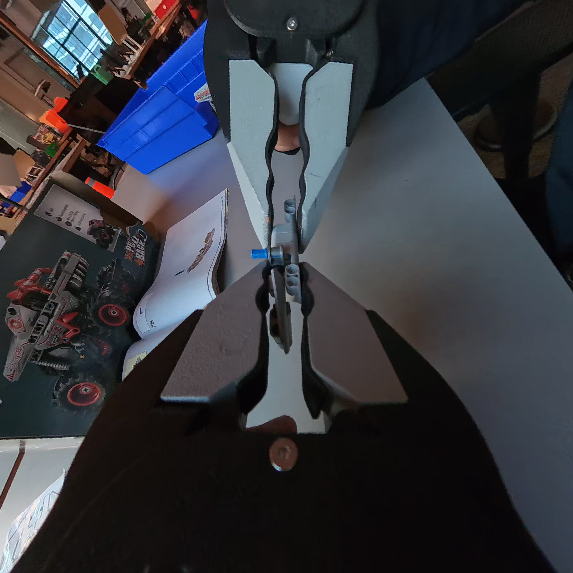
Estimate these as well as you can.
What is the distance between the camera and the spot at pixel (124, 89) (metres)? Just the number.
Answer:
2.723
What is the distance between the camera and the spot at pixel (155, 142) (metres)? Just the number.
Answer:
0.495
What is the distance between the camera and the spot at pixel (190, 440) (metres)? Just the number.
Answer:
0.052
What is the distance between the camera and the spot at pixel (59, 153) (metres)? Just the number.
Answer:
3.667
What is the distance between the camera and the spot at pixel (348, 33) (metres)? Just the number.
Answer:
0.126
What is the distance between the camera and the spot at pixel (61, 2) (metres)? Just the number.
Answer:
4.426
